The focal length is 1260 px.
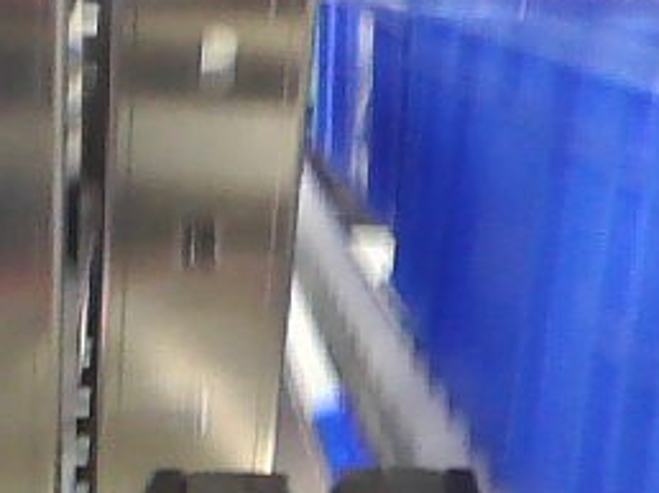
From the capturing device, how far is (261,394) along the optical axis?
1.040ft

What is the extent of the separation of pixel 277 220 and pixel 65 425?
70 mm

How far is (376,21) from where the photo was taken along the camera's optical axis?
0.699 meters

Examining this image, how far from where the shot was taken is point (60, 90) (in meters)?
0.272

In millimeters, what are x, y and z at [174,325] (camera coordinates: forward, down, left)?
(307, 19, 38)

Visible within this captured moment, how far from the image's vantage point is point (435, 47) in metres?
0.562

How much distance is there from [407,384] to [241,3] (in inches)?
11.86

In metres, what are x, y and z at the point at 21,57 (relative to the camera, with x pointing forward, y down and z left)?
(0.268, -0.041, 0.066)

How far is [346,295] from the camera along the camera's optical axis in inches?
25.94

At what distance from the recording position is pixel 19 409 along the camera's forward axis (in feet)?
0.974

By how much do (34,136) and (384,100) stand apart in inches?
16.30

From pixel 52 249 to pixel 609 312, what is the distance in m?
0.158

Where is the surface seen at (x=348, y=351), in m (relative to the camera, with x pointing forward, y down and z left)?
(0.615, 0.051, -0.009)

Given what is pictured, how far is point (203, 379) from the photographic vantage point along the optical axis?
313mm

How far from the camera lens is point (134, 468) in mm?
320

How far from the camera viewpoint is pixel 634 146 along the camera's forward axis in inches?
13.39
